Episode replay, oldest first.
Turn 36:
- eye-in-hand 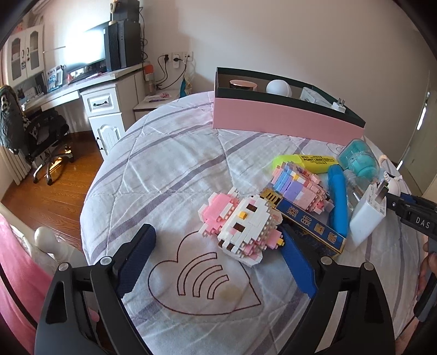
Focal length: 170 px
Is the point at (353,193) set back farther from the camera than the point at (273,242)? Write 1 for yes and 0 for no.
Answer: 1
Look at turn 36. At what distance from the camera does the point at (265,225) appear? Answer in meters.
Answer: Around 0.09 m.
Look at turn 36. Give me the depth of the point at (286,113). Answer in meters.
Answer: That's 0.21 m.
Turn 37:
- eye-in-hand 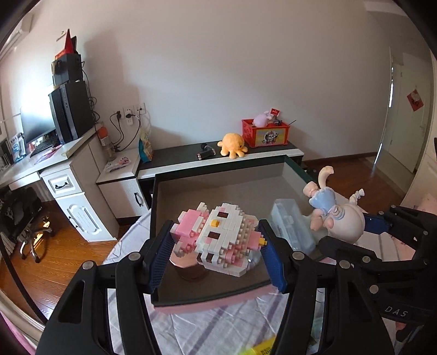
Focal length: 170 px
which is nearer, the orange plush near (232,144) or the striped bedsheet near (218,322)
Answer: Going with the striped bedsheet.
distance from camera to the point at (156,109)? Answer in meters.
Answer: Its depth is about 1.10 m.
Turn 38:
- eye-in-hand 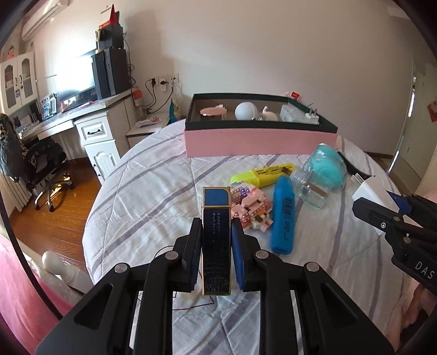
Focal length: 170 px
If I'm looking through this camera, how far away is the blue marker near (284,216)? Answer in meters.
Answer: It's about 0.15 m away.
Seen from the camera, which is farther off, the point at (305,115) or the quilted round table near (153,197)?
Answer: Looks like the point at (305,115).
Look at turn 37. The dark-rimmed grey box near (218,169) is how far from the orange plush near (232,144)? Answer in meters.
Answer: I get 0.77 m.
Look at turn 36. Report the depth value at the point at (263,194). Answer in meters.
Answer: About 0.12 m.
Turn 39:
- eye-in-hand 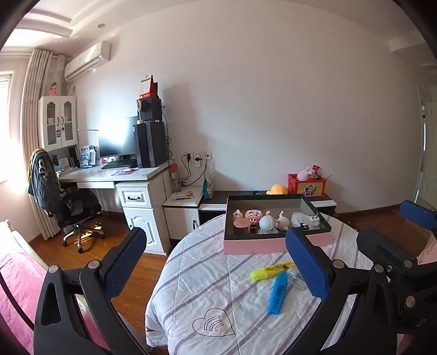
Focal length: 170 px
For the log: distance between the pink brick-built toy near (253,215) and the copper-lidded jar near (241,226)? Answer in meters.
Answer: roughly 0.07 m
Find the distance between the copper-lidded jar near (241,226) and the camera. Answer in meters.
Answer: I'd say 0.40 m.
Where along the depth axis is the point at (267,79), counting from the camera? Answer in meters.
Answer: I'd say 1.29 m.
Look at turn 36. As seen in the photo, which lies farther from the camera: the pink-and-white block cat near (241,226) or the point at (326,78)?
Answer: The more distant is the point at (326,78).
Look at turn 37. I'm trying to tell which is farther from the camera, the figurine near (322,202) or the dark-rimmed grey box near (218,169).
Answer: The dark-rimmed grey box sits farther back.
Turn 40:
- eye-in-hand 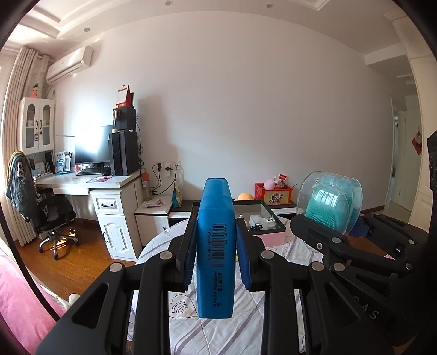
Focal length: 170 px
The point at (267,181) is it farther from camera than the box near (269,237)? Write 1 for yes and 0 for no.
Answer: 1
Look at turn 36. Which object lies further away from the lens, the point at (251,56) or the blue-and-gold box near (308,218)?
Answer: The point at (251,56), by depth.
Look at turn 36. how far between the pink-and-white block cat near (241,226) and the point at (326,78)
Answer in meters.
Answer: 1.71 m or so.
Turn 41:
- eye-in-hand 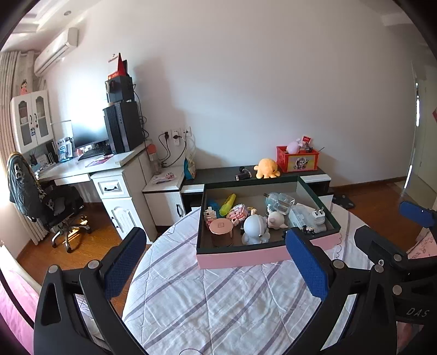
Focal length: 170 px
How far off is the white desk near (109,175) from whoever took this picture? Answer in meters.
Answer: 0.94 m from the camera.
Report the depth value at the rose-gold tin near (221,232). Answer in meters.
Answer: Maybe 0.30 m.
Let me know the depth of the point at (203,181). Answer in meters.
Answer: Roughly 1.27 m from the viewpoint.
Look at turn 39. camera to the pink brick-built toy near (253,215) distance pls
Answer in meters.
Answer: I'd estimate 0.46 m.
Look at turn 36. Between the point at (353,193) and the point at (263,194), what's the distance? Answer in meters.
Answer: I'd say 0.12 m.
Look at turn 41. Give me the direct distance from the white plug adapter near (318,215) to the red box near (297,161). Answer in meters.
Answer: Just about 1.06 m.
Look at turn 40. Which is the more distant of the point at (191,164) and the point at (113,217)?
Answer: the point at (191,164)
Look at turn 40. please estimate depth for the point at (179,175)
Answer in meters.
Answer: Depth: 1.60 m.
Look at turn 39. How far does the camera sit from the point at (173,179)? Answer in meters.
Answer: 1.51 m from the camera.
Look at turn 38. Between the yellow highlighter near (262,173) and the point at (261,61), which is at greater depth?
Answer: The point at (261,61), I'd say.
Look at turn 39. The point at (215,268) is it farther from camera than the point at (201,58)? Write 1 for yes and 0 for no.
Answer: 0
